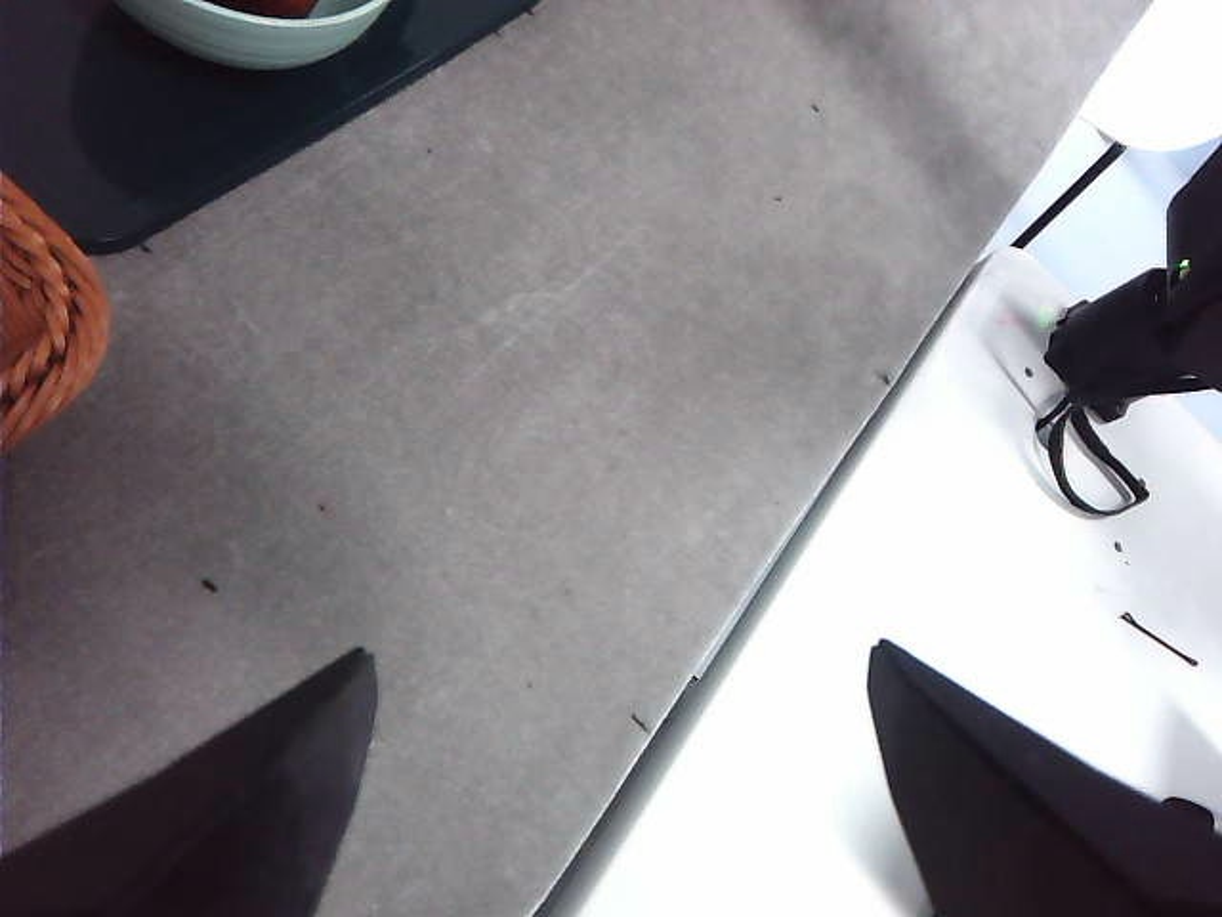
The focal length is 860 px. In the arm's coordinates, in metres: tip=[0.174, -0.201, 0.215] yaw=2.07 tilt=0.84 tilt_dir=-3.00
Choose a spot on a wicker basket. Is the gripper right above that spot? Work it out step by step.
Wicker basket: at (52, 297)
Where the gripper would land: (416, 771)
Offset right in the image ≈ -0.117 m
Offset up in the image ≈ 0.111 m
Image right, in the arm's axes = (cos(yaw), sin(yaw)) = (cos(2.07), sin(2.07)) = (-0.479, 0.878)
Image up, in the arm's axes = (-sin(yaw), cos(yaw)) = (-0.878, -0.479)
Move = offset right * image right + offset up * image up = -0.117 * (-0.479, 0.878) + 0.111 * (-0.878, -0.479) = (-0.041, -0.156) m
Goal = tip + move = (0.174, -0.201) + (-0.041, -0.156) = (0.133, -0.357) m
Distance to move = sqrt((-0.041)^2 + (-0.156)^2) = 0.161 m
Lined up (within 0.02 m)? 0.161 >= 0.02, so no
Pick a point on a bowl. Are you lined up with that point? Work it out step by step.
Bowl: at (214, 33)
Where the gripper would land: (416, 771)
Offset right in the image ≈ -0.097 m
Offset up in the image ≈ 0.223 m
Image right, in the arm's axes = (cos(yaw), sin(yaw)) = (cos(2.07), sin(2.07)) = (-0.479, 0.878)
Image up, in the arm's axes = (-sin(yaw), cos(yaw)) = (-0.878, -0.479)
Move = offset right * image right + offset up * image up = -0.097 * (-0.479, 0.878) + 0.223 * (-0.878, -0.479) = (-0.149, -0.192) m
Goal = tip + move = (0.174, -0.201) + (-0.149, -0.192) = (0.025, -0.393) m
Distance to move = sqrt((-0.149)^2 + (-0.192)^2) = 0.243 m
Lined up (within 0.02 m)? 0.243 >= 0.02, so no
